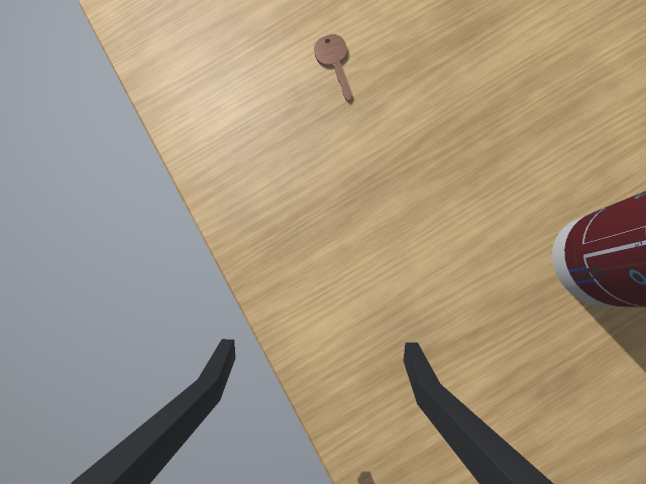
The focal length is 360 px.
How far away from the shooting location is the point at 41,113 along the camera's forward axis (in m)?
1.388

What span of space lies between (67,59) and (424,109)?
1.694m

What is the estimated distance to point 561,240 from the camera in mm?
232

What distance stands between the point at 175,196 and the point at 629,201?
1289 millimetres

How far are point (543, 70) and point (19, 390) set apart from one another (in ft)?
5.312

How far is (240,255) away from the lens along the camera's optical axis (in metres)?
0.260

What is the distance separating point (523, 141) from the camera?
25.5cm

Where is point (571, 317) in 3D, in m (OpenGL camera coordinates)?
(0.159, -0.048, -0.232)

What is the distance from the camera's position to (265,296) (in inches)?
9.96

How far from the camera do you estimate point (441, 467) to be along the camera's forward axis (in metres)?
0.224

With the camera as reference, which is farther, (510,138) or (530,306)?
(510,138)

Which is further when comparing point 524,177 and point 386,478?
point 524,177

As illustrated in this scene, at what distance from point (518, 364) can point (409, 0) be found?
27.8 centimetres

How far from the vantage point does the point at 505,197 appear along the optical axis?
24.9 cm

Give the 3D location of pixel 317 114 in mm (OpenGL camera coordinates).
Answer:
(-4, 96, -274)

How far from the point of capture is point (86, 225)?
1286mm

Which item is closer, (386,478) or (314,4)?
(386,478)
